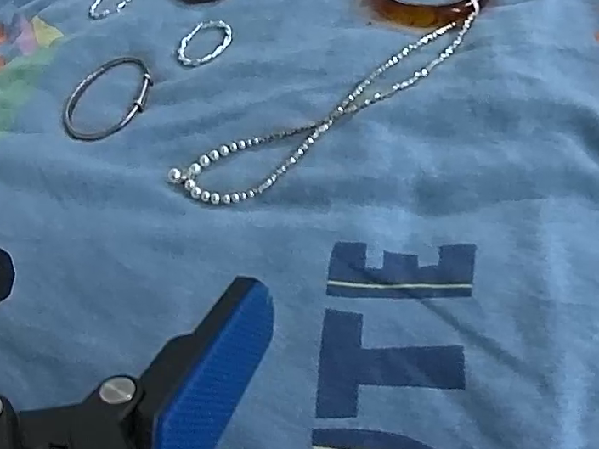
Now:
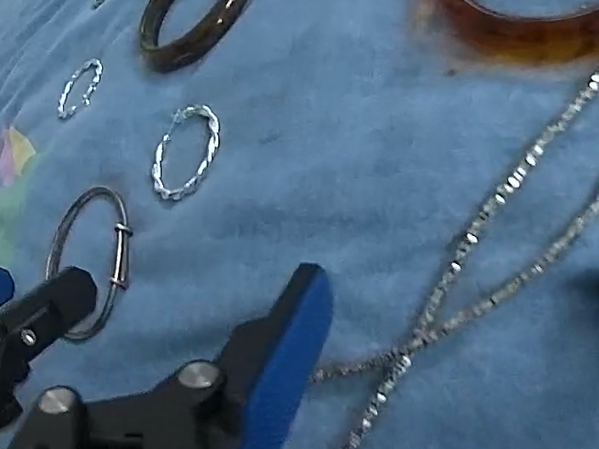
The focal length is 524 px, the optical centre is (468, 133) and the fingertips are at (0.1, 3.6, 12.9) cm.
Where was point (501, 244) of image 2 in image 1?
[378, 85]
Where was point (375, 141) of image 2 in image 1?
[327, 43]
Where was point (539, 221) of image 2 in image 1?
[397, 78]
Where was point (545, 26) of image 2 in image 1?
[418, 9]
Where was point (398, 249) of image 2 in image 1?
[332, 84]
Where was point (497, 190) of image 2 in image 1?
[381, 66]
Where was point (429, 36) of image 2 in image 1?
[361, 7]
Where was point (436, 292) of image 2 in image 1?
[345, 102]
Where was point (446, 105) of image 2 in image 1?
[364, 34]
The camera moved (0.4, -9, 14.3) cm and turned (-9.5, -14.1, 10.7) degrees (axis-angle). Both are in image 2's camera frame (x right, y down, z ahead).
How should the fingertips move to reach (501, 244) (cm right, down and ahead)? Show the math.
Same point in image 1: (378, 85)
Lens distortion: small
Corrected for the turn = (378, 85) rotated by (9.5, 14.1, -10.7) degrees = (491, 2)
Disparity in y = 2 - 244 = -242 px
Pixels from centre = 2 - 133 = -131 px
Depth = (focal length * move down - pixels from centre * move ahead) / disparity = (524 * (-9) - (-131) * 14.3) / (-242) = (-4716 - (-1873.3)) / (-242) = -2842.7 / (-242) = 11.7 cm
Right of the camera = (x - centre x) * depth / focal length = (501 - 468) * 11.7 / 524 = 0.7 cm
Down from the camera = (y - centre y) * depth / focal length = (244 - 133) * 11.7 / 524 = 2.5 cm
Offset = (right, down, depth) - fingertips = (0.7, 2.5, 11.7) - (0.1, 3.6, 12.9) = (0.6, -1.1, -1.2) cm
Between the fingers? maybe
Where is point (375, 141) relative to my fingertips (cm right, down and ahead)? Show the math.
Same point in image 1: (327, 43)
Lens distortion: small
Corrected for the turn = (327, 43) rotated by (9.5, 14.1, -10.7) degrees = (434, -28)
Disparity in y = -28 - 141 = -169 px
Pixels from centre = -28 - 133 = -161 px
Depth = (focal length * move down - pixels from centre * move ahead) / disparity = (524 * (-9) - (-161) * 14.3) / (-169) = (-4716 - (-2302.3)) / (-169) = -2413.7 / (-169) = 14.3 cm
Right of the camera = (x - centre x) * depth / focal length = (375 - 468) * 14.3 / 524 = -2.5 cm
Down from the camera = (y - centre y) * depth / focal length = (141 - 133) * 14.3 / 524 = 0.2 cm
Offset = (right, down, depth) - fingertips = (-2.5, 0.2, 14.3) - (0.1, 3.6, 12.9) = (-2.6, -3.4, 1.4) cm
Between the fingers? no
